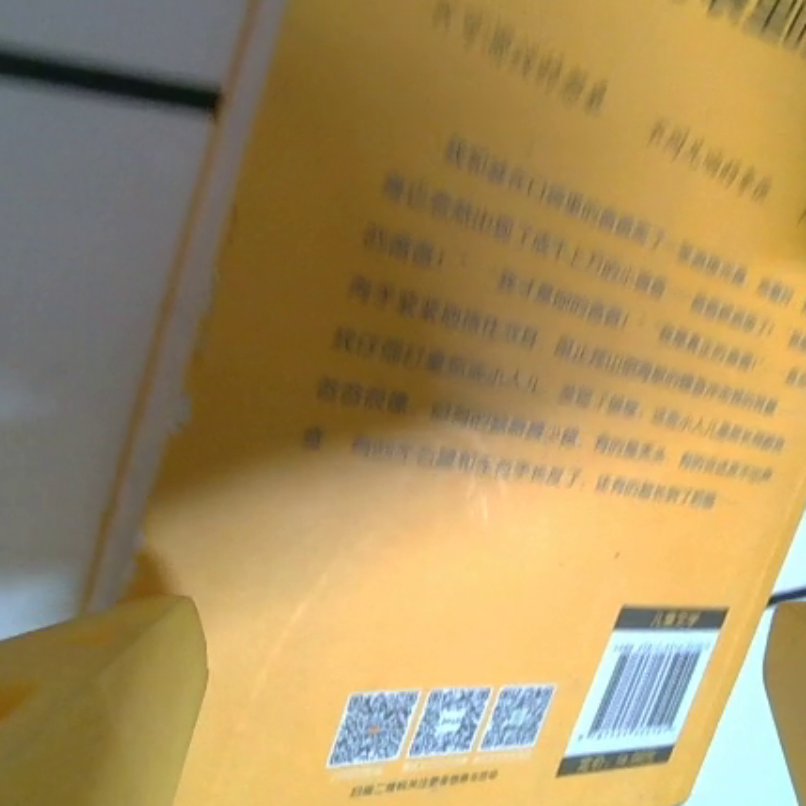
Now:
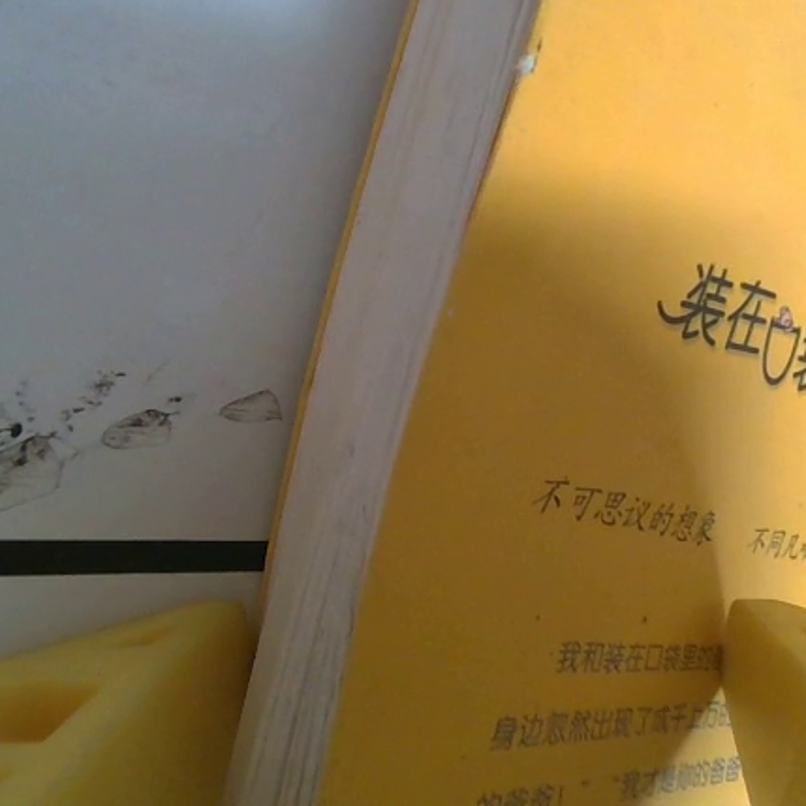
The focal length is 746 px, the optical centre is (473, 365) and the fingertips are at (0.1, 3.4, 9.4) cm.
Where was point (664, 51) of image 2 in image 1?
out of view
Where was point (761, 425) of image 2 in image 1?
[658, 36]
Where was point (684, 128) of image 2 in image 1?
out of view
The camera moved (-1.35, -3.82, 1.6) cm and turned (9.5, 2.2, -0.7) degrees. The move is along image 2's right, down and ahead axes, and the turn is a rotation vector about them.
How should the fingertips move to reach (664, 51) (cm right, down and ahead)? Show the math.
Match in image 1: out of view, so can't triangulate
Estimated depth ≈ 8.5 cm
Right of the camera = (x - centre x) · depth / focal length = (664 - 473) · 8.5 / 746 = 2.2 cm
Down from the camera = (y - centre y) · depth / focal length = (51 - 365) · 8.5 / 746 = -3.6 cm
From the fingertips = (right, down, depth) - fingertips = (2.2, -3.6, 8.5) - (0.1, 3.4, 9.4) = (2.1, -7.0, -0.9) cm
Is that point where the fingertips would close? no
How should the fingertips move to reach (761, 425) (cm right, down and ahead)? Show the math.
Match in image 1: (658, 36)
Lens distortion: small
Corrected for the turn = (658, 36) rotated by (-9.5, -2.2, 0.7) degrees = (622, 179)
Parallax in y = 179 - 425 = -246 px
Pixels from centre = 179 - 365 = -186 px
Depth = (focal length · move down - pixels from centre · move ahead) / parallax = (746 · (-3.82) - (-186) · 1.6) / (-246) = (-2849.72 - (-297.6)) / (-246) = -2552.12 / (-246) = 10.4 cm
Right of the camera = (x - centre x) · depth / focal length = (761 - 473) · 10.4 / 746 = 4.0 cm
Down from the camera = (y - centre y) · depth / focal length = (425 - 365) · 10.4 / 746 = 0.8 cm
From the fingertips = (right, down, depth) - fingertips = (4.0, 0.8, 10.4) - (0.1, 3.4, 9.4) = (3.9, -2.6, 1.0) cm
Is that point where the fingertips would close? no
